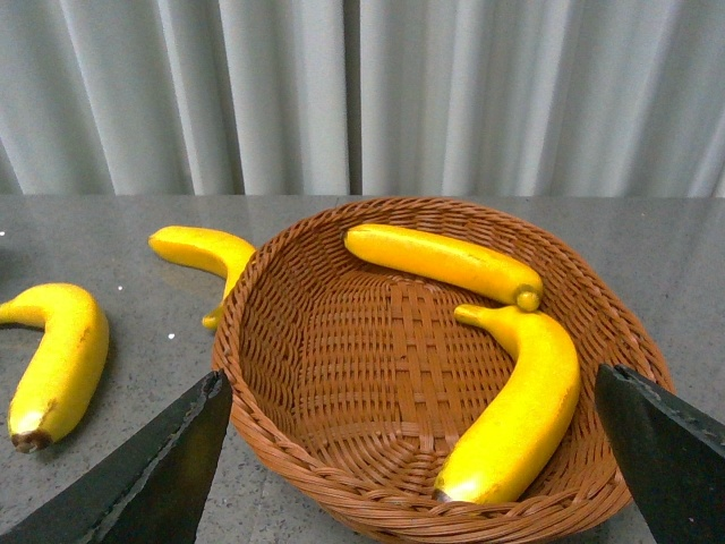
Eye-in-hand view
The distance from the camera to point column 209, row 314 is 36.5 cm.
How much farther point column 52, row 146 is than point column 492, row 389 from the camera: 34.6 cm.
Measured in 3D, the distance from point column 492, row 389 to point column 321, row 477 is 15.8 cm.
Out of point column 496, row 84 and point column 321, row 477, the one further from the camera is point column 496, row 84.
